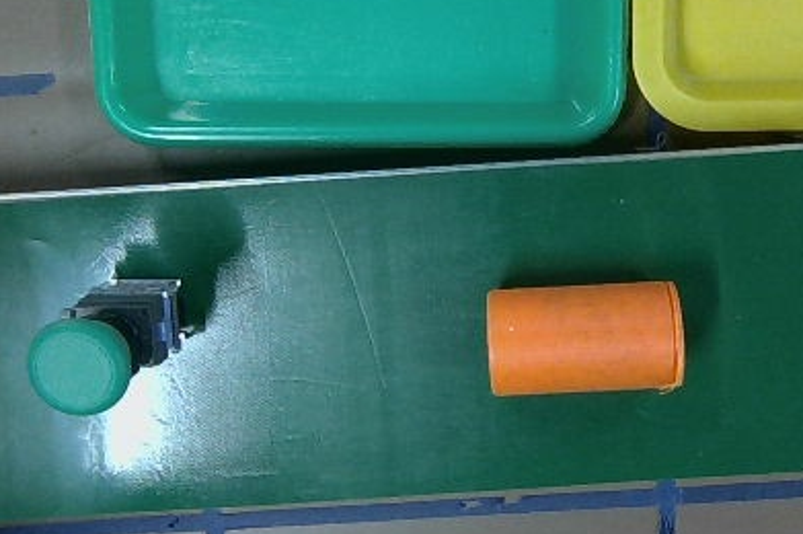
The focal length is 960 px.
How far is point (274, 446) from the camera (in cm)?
43.6
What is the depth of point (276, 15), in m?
0.468
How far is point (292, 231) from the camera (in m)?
0.421
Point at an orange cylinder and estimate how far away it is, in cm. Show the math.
Location: (600, 335)
Edge pixels: (487, 342), (682, 334)
Size in pixels = sqrt((682 - 487)**2 + (342 - 334)**2) = 195 px
True size ~ 8.1 cm
Depth = focal length * true size / size in pixels = 960 * 8.1 / 195 = 39.9 cm
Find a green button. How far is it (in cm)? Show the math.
Location: (81, 366)
Edge pixels: (29, 366), (130, 366)
Size in pixels = 130 - 29 = 101 px
True size ~ 3.8 cm
Depth = focal length * true size / size in pixels = 960 * 3.8 / 101 = 36.1 cm
